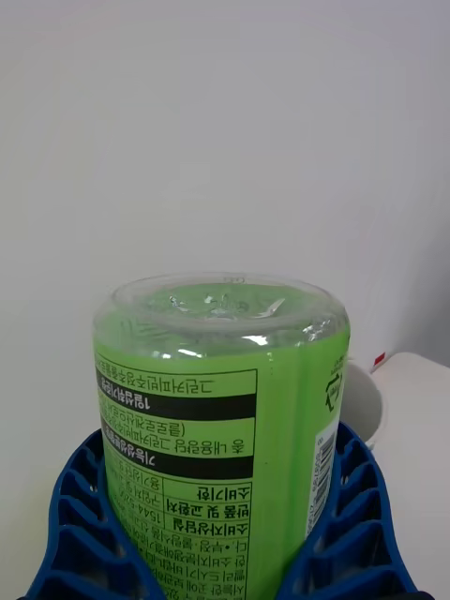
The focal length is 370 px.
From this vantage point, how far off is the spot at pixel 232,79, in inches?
~15.4 in
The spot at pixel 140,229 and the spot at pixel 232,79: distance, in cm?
~19.0 cm
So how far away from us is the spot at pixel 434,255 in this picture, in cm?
~82.9 cm
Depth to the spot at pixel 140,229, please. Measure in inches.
~14.6 in
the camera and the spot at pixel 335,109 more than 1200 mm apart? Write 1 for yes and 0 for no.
0
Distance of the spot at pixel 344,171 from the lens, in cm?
~54.2 cm
